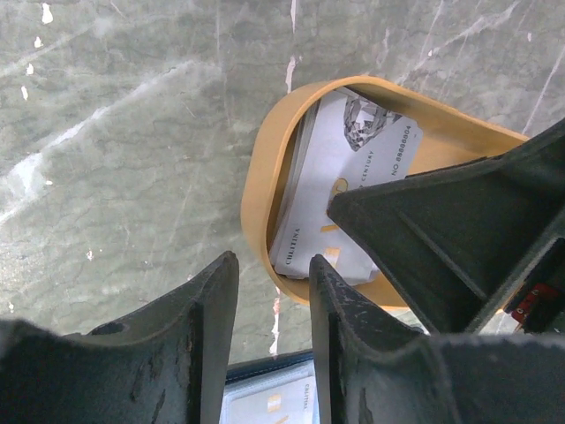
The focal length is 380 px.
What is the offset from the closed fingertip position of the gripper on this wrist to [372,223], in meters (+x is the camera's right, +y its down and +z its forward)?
(0.040, -0.014, 0.004)

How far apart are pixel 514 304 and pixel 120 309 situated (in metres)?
0.17

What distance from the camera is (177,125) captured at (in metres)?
0.17

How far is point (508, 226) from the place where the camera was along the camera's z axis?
0.12 metres

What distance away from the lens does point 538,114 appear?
0.26m

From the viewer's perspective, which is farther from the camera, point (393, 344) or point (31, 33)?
point (31, 33)

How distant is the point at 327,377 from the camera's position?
0.260ft

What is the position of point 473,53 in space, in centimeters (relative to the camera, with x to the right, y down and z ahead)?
(11.3, -9.4, 22.2)

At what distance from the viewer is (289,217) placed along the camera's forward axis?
0.572 ft

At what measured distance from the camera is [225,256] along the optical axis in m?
0.14

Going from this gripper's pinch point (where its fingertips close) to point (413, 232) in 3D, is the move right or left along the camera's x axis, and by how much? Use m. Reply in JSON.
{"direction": "right", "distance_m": 0.053}

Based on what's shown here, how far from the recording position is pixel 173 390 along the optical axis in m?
0.07

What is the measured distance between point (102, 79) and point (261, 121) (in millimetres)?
71

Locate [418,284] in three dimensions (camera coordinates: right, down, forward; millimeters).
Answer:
(51, 27, 141)

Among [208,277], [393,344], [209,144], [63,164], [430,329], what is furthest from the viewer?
[209,144]

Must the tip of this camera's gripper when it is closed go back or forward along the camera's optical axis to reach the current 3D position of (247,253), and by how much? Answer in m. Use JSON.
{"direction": "forward", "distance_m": 0.052}

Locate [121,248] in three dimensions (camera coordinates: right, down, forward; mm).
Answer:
(-74, 17, 176)

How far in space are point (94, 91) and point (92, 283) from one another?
0.278ft

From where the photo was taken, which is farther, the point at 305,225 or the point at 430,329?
the point at 305,225

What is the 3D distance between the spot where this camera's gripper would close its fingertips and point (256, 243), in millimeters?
14

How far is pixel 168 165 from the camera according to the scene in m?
0.17

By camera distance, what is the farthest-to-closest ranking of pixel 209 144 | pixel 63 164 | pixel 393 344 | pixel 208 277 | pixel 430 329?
pixel 209 144 > pixel 63 164 > pixel 430 329 > pixel 208 277 > pixel 393 344

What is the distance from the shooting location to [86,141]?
0.524 ft

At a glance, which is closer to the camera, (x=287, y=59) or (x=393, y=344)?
(x=393, y=344)

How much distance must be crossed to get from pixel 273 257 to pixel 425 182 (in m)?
0.08

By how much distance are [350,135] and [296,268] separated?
6.7 centimetres

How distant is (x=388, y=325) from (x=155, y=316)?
0.05m
